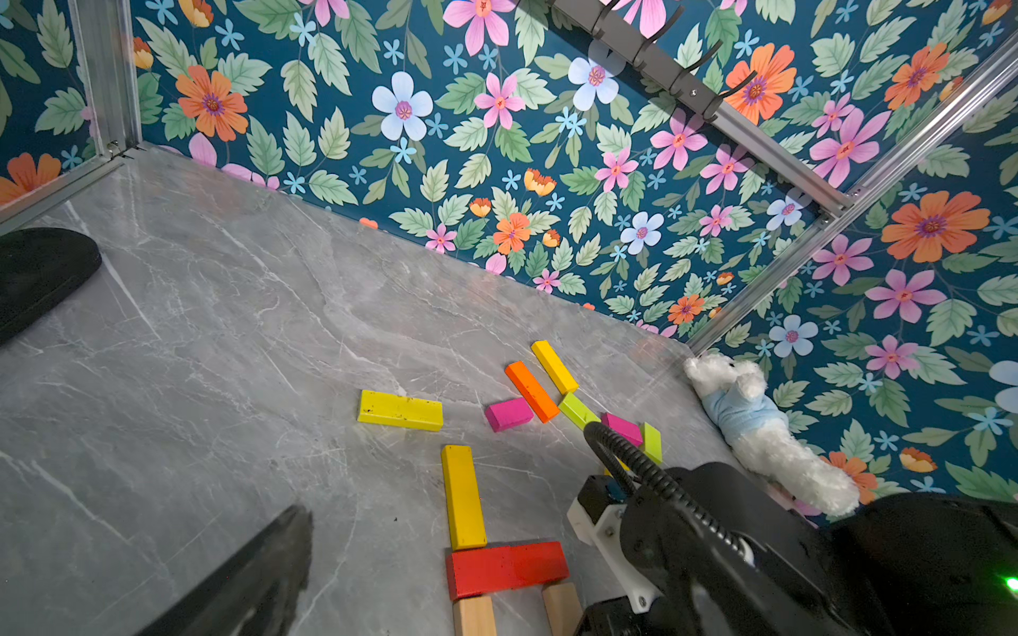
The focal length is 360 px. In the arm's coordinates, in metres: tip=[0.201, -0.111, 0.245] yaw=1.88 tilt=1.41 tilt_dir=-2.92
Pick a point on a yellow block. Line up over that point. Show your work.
Yellow block: at (468, 535)
Going straight down, the gripper lands: below the image
Gap right in the image ≈ 0.090 m
Gap up in the image ≈ 0.099 m
Image right, in the arm's axes = (cos(yaw), sin(yaw)) = (cos(1.88), sin(1.88)) = (-0.304, 0.953)
Image up, in the arm's axes = (-sin(yaw), cos(yaw)) = (-0.953, -0.304)
Move = gap right × image right + gap up × image up = 0.090 × (-0.304, 0.953) + 0.099 × (-0.953, -0.304) = (-0.122, 0.056) m
Goal = tip + move = (0.201, -0.111) + (-0.122, 0.056) = (0.079, -0.055) m
Distance to move = √((-0.122)² + 0.056²) = 0.134 m
Lined up already (within 0.02 m)? 0.134 ≥ 0.02, so no
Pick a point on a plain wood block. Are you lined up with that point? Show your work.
Plain wood block: at (472, 610)
Going straight down, the gripper lands: below the image
Gap right in the image ≈ 0.096 m
Gap up in the image ≈ 0.048 m
Image right, in the arm's axes = (cos(yaw), sin(yaw)) = (cos(1.88), sin(1.88)) = (-0.304, 0.953)
Image up, in the arm's axes = (-sin(yaw), cos(yaw)) = (-0.953, -0.304)
Move = gap right × image right + gap up × image up = 0.096 × (-0.304, 0.953) + 0.048 × (-0.953, -0.304) = (-0.075, 0.077) m
Goal = tip + move = (0.201, -0.111) + (-0.075, 0.077) = (0.126, -0.034) m
Distance to move = √((-0.075)² + 0.077²) = 0.107 m
Lined up (within 0.02 m)? 0.107 ≥ 0.02, so no
